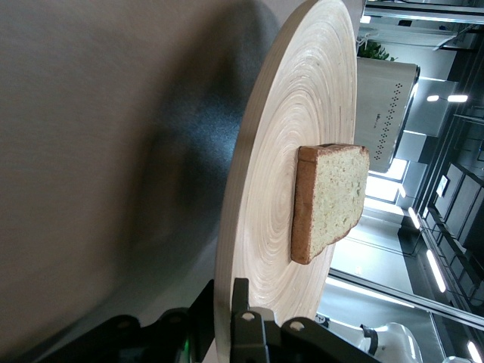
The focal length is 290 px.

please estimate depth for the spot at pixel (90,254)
4.1 in

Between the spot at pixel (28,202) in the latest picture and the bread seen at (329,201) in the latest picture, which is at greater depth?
The bread seen at (329,201) in the latest picture

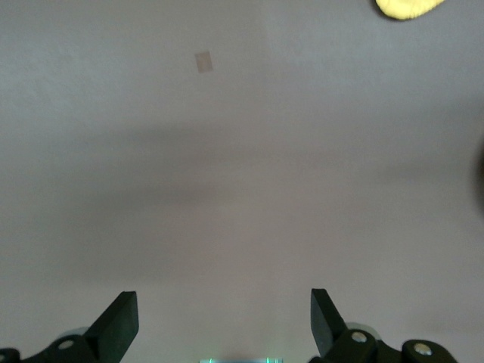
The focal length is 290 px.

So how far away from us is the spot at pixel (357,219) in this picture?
21.3 in

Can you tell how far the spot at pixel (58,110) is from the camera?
19.6 in

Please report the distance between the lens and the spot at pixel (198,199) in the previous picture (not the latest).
6.9 in

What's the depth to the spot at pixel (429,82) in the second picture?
18.1 in

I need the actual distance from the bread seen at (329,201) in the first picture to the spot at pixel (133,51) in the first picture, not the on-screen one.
9.2 in

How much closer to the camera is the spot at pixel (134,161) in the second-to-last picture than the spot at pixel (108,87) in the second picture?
14.6 in

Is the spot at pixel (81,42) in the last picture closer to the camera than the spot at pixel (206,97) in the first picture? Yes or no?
No

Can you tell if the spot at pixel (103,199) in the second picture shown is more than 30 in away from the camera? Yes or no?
No

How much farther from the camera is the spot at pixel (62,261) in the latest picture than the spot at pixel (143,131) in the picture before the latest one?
19.1 in

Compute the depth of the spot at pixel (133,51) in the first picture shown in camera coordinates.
3.9 in

